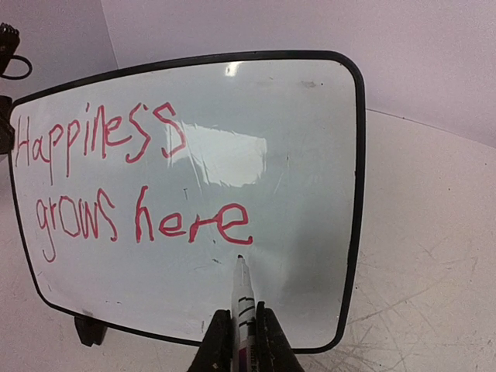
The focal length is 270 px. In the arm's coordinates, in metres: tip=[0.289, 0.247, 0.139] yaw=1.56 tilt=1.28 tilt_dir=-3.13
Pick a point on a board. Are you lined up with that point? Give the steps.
Board: at (310, 155)
Going straight down, the gripper lands at: (258, 369)
Gap right in the picture ≈ 0.037 m
Gap up in the picture ≈ 0.087 m
Picture right, in the arm's axes = (cos(yaw), sin(yaw)) = (cos(1.56), sin(1.56)) = (0.011, 1.000)
Picture up, in the arm's axes = (-sin(yaw), cos(yaw)) = (-1.000, 0.011)
Move = gap right * picture right + gap up * picture up = 0.037 * (0.011, 1.000) + 0.087 * (-1.000, 0.011) = (-0.087, 0.038) m
Goal = tip + move = (0.289, 0.247) + (-0.087, 0.038) = (0.202, 0.285) m
Length of the move = sqrt((-0.087)^2 + 0.038^2) = 0.095 m
Lined up (within 0.02 m)? 0.095 >= 0.02, so no
